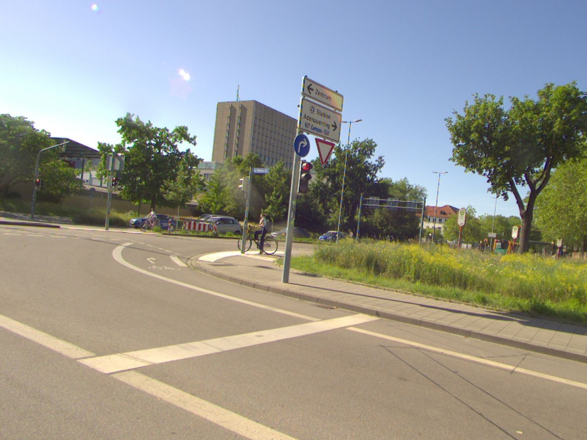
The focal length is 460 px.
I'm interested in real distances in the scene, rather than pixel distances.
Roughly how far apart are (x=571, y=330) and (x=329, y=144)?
7.44 meters

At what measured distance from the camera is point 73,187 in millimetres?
53303

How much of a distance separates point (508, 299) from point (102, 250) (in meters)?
12.8

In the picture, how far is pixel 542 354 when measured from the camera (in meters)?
7.46

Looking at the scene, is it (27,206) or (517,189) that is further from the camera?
(27,206)

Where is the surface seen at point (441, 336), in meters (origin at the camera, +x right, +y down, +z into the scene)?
(2.70, 2.05, 8.07)

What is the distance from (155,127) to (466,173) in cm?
4220

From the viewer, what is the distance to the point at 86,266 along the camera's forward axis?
12.1 metres

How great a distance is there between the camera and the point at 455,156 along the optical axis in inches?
1014

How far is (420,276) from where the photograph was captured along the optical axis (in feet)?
45.5

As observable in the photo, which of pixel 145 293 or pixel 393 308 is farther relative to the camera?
pixel 393 308

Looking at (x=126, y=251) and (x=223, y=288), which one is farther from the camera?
(x=126, y=251)

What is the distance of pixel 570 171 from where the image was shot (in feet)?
147

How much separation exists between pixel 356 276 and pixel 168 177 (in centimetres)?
4230

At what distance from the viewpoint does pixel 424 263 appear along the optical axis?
14.0m

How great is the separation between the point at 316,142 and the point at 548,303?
7.98m

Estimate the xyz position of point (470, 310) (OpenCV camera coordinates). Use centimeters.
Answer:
(424, 209, 1055)

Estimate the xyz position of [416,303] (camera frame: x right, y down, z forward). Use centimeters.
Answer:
(297, 195, 1074)

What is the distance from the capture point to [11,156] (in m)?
39.8

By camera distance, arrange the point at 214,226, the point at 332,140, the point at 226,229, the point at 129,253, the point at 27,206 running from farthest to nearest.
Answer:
the point at 27,206 → the point at 226,229 → the point at 214,226 → the point at 129,253 → the point at 332,140

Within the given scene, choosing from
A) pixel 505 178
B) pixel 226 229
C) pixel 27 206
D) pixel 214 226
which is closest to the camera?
pixel 505 178

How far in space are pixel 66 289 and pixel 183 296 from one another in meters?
2.04

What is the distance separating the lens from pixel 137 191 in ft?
171
